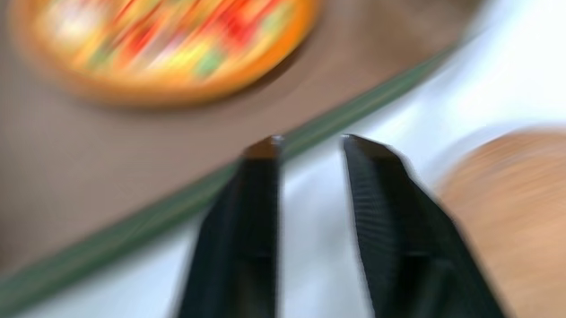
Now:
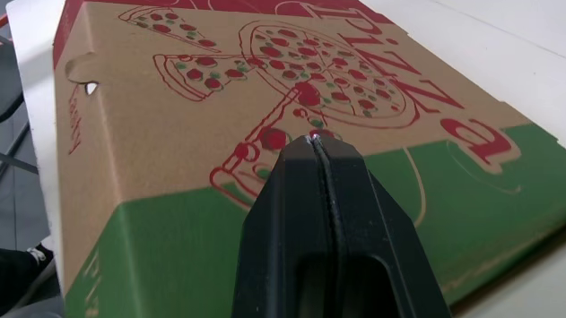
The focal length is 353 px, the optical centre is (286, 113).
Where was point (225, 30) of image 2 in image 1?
out of view
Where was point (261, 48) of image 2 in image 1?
out of view
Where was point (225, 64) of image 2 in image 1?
out of view
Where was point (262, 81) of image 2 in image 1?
out of view
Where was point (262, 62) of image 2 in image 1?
out of view
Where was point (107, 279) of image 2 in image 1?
on the gripper
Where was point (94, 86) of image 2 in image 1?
out of view
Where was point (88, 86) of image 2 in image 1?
out of view
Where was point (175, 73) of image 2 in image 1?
out of view
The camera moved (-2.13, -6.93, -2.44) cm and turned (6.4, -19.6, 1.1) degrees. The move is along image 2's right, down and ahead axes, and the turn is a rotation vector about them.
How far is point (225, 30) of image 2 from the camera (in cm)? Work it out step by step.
In image 1: out of view, so can't triangulate
Estimated depth ≈ 18.3 cm
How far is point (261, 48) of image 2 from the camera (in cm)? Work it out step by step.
In image 1: out of view, so can't triangulate
Estimated depth ≈ 17.9 cm
